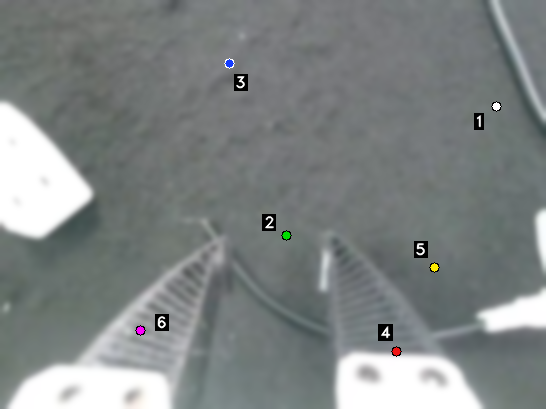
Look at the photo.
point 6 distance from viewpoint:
90 millimeters.
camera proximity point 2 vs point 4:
Point 4.
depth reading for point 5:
163 millimeters.
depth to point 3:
180 millimeters.
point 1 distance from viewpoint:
181 millimeters.
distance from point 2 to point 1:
116 millimeters.
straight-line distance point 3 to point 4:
143 millimeters.
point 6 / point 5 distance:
123 millimeters.
